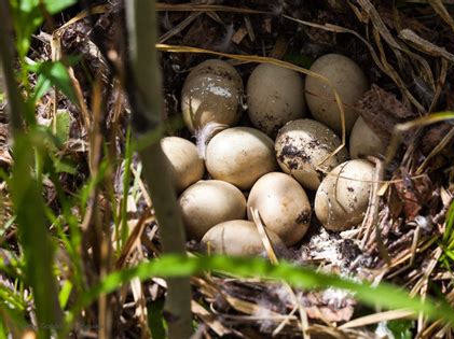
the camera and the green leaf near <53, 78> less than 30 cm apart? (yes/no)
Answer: No.
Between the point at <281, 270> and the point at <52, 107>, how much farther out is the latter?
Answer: 37.5 cm.
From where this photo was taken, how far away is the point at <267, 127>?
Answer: 99.1 cm.
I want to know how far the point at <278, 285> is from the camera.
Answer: 81.5 cm.
